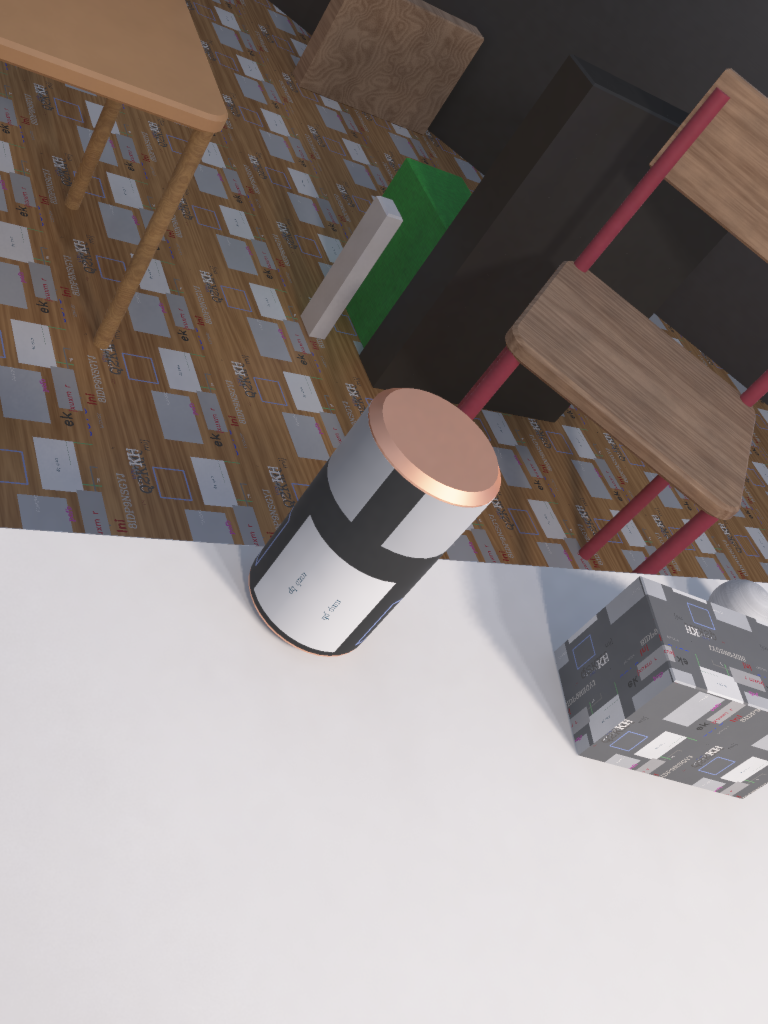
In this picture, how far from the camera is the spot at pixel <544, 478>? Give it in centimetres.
222 centimeters

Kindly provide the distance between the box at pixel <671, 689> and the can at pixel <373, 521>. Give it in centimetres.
18 centimeters

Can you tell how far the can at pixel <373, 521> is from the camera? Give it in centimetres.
42 centimeters

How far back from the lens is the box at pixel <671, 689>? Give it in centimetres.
50 centimeters

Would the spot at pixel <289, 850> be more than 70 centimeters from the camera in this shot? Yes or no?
no

